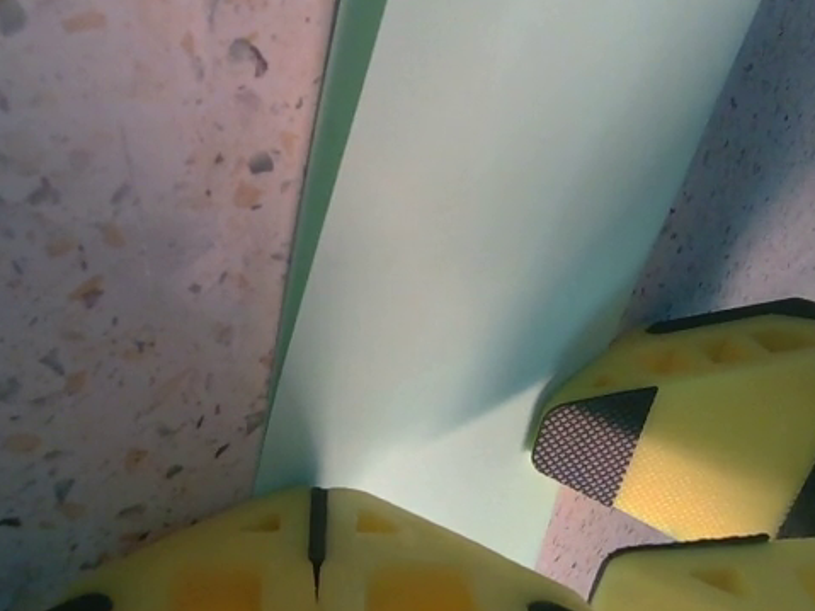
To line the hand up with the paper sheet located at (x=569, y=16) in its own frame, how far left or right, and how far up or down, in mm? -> Right by 34 mm, up by 64 mm.
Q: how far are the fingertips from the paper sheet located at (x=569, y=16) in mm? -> Around 78 mm.
